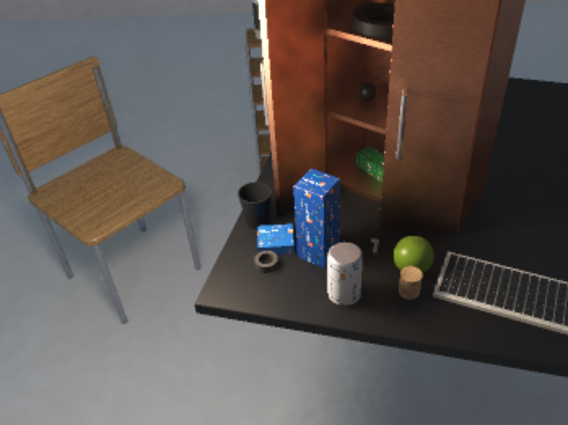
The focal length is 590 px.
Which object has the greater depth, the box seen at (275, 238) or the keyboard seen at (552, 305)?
The box
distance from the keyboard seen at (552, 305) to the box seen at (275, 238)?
Around 0.59 m
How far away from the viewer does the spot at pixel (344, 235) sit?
Around 1.34 m
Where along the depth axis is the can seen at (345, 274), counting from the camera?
Around 1.11 m
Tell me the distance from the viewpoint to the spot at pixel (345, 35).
Around 1.20 m
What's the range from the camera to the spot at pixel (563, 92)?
Around 1.76 m
